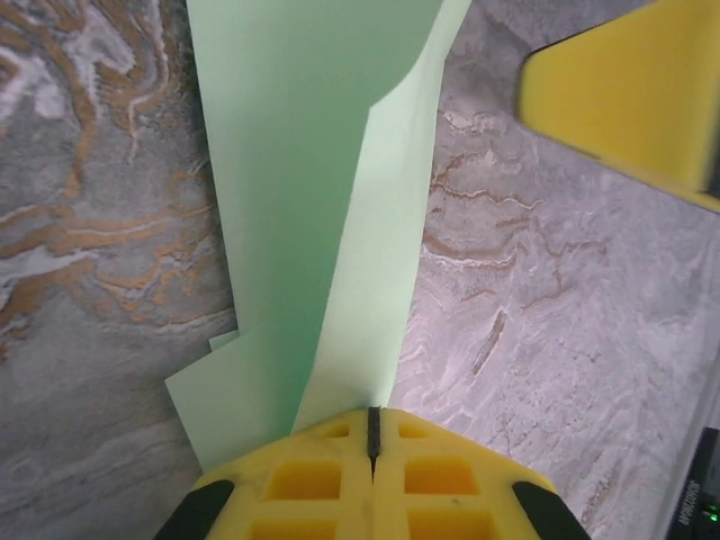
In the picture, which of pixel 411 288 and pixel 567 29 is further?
pixel 567 29

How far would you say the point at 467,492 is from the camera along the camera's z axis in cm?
6.7

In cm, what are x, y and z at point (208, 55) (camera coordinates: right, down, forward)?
(-2.6, -3.5, 7.1)

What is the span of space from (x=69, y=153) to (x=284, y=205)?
33 millimetres

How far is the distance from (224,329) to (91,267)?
0.023m

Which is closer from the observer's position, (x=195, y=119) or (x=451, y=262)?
(x=195, y=119)

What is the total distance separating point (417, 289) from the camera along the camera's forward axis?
0.369ft

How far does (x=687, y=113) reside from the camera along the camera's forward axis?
0.246 feet

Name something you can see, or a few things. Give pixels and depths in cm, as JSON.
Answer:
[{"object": "paper", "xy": [305, 169], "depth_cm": 8.0}]

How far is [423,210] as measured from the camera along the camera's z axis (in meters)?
0.106

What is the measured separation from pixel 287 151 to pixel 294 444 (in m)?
0.050

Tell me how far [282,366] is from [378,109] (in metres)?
0.052

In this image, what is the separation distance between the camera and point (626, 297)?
0.228m

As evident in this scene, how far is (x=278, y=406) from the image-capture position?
8.2cm

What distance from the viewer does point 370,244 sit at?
0.088m

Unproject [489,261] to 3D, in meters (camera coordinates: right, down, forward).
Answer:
(0.038, -0.003, 0.136)

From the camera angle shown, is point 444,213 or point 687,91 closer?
point 687,91

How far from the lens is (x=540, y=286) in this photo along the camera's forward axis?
6.27 inches
